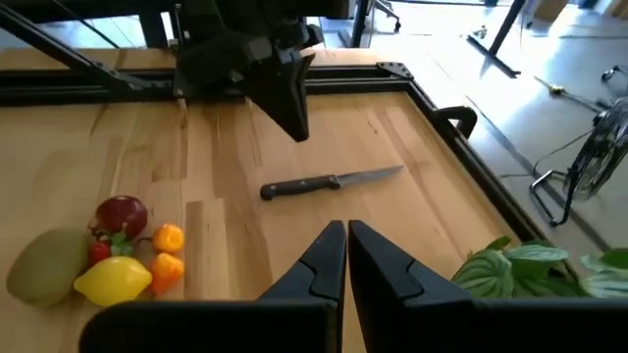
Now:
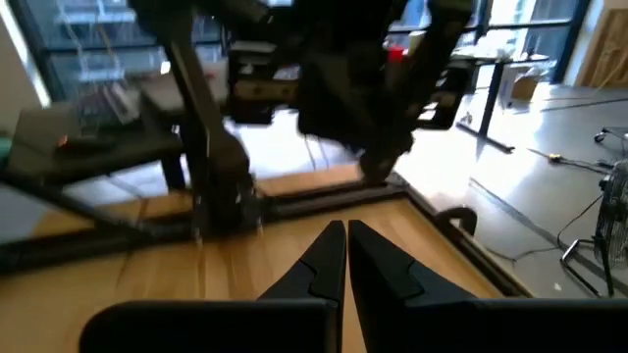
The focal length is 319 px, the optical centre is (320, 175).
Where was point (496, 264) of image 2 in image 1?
[485, 166]
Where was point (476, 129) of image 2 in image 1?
[487, 47]
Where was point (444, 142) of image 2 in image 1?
[452, 53]
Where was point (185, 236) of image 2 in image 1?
[167, 96]
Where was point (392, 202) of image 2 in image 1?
[392, 94]
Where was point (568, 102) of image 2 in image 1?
[591, 32]
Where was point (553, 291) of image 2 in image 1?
hidden
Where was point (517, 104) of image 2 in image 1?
[537, 25]
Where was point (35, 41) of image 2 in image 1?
out of view
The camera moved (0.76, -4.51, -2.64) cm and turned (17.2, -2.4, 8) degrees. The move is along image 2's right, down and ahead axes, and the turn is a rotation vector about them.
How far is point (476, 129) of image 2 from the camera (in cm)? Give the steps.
In image 1: (487, 47)
Lens distortion: small
Corrected for the turn = (487, 47) rotated by (-17.2, 2.4, -8) degrees = (478, 126)
Shift in y = 126 − 129 = -3 px, too small to triangulate
Depth by eye ≈ 321.5 cm
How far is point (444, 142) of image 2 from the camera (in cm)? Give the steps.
In image 1: (452, 53)
Lens distortion: small
Corrected for the turn = (452, 53) rotated by (-17.2, 2.4, -8) degrees = (447, 136)
Shift in y = 136 − 142 = -6 px, too small to triangulate
Depth by eye ≈ 304.6 cm
